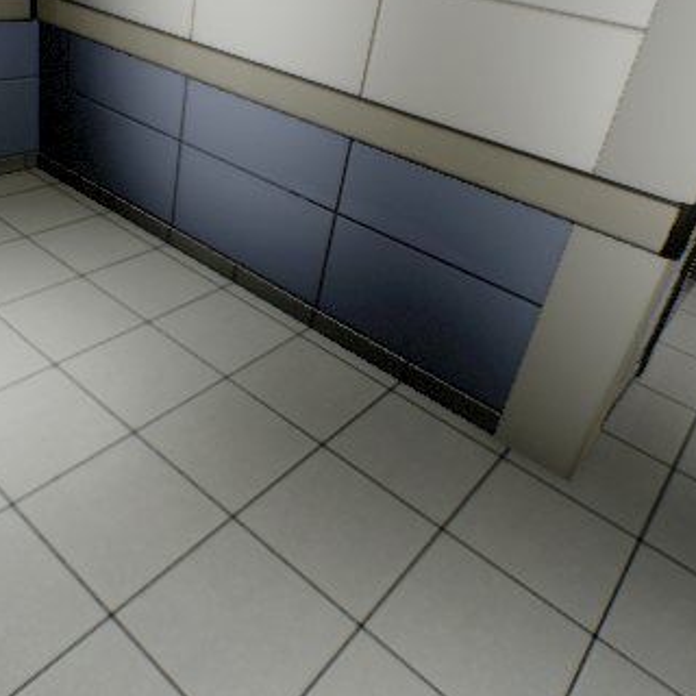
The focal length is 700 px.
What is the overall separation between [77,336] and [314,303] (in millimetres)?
1099

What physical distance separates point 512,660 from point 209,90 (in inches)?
99.6

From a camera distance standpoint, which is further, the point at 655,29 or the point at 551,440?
the point at 551,440

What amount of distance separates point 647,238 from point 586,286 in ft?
0.90

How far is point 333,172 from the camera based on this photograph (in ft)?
9.75

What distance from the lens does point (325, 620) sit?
2.19 metres

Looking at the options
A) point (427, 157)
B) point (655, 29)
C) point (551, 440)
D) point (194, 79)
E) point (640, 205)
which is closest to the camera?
point (655, 29)

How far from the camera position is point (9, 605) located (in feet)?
6.42

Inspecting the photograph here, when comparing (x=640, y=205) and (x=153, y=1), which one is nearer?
(x=640, y=205)

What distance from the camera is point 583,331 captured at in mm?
2642

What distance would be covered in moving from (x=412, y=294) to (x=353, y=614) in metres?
1.28

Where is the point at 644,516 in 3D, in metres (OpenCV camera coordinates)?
(1.03, 0.56, 2.88)

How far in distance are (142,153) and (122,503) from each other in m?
2.07

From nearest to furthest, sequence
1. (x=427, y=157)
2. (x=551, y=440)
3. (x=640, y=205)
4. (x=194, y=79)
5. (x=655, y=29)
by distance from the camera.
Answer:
(x=655, y=29) → (x=640, y=205) → (x=427, y=157) → (x=551, y=440) → (x=194, y=79)

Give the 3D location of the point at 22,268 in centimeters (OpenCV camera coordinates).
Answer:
(-161, -39, 324)

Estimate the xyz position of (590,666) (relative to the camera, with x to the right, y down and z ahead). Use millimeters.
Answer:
(652, 861, 2315)

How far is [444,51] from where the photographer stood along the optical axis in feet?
8.17

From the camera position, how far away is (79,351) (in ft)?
9.37

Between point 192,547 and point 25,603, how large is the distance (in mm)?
508

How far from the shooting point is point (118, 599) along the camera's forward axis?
2062 mm

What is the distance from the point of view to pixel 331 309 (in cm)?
328

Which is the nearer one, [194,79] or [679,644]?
[679,644]

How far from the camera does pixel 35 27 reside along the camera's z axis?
3688 mm
